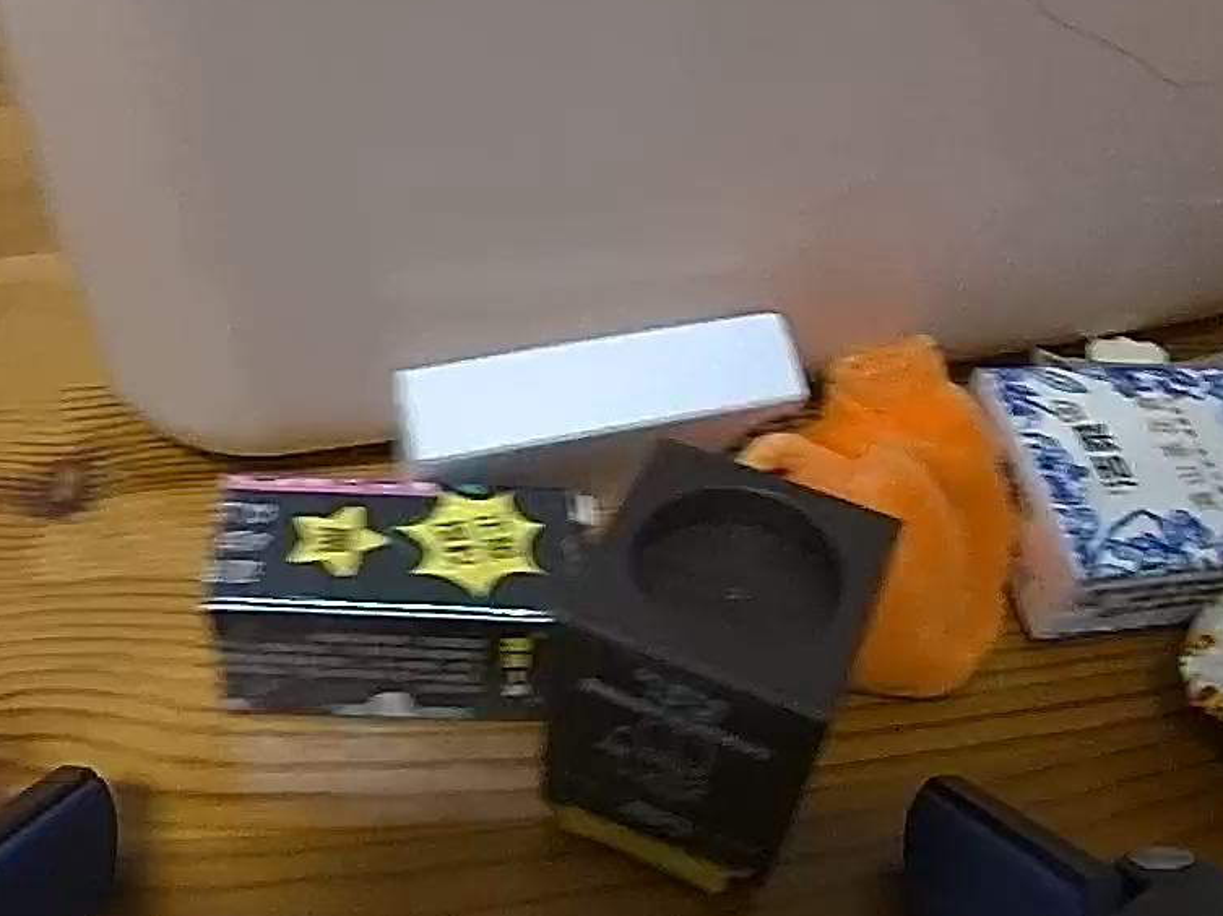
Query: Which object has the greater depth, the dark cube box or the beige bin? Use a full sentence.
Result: Given the dark cube box and the beige bin, the farther one from the lens is the beige bin.
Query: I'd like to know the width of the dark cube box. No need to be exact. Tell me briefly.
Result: Width-wise, the dark cube box comes in at 32 millimeters.
